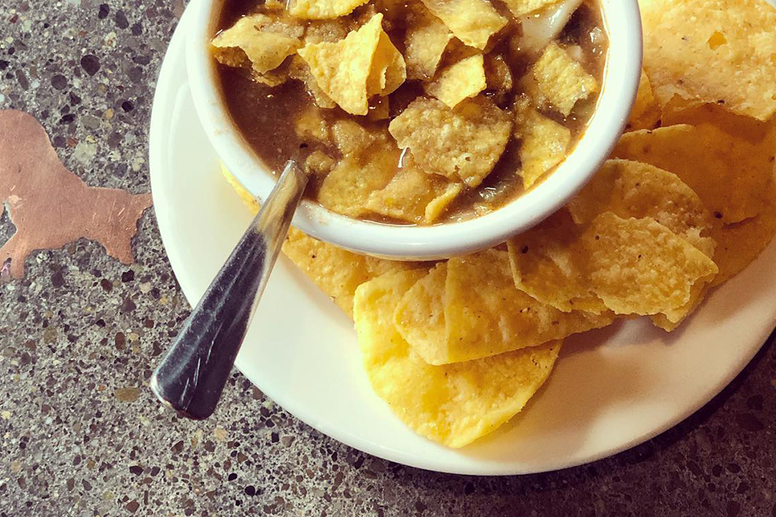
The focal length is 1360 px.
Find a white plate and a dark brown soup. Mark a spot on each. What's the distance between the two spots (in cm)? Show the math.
White plate: at (595, 362), depth ≈ 38.7 cm
Dark brown soup: at (412, 47), depth ≈ 35.1 cm
Gap across the image ≈ 10.1 cm
Depth gap = 38.7 - 35.1 = 3.6 cm
Distance = √(gap across the image² + depth gap²) = √(10.1² + 3.6²) = 10.7 cm
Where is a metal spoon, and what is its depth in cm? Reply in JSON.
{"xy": [227, 308], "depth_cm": 33.2}
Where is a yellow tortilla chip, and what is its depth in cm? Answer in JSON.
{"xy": [444, 386], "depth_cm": 38.4}
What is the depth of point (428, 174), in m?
0.350
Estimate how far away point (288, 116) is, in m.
0.354
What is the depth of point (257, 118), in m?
0.354
